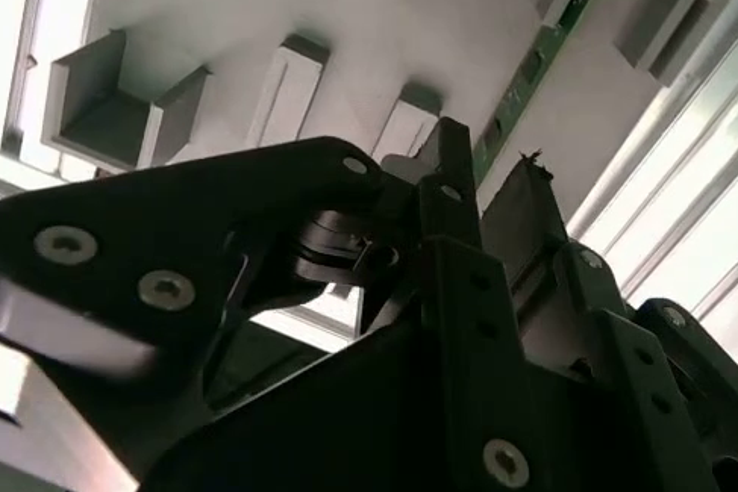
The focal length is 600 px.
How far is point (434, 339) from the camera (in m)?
0.079
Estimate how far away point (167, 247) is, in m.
0.075
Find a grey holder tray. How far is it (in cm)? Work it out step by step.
Position in the image: (97, 123)
Edge pixels: (52, 73), (189, 133)
Size in the image = sqrt((189 - 52)^2 + (133 - 73)^2) = 150 px
Actual size ≈ 5.0 cm
Depth = focal length * actual size / size in the image = 600 * 5.0 / 150 = 20.0 cm
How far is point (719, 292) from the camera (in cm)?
29.0
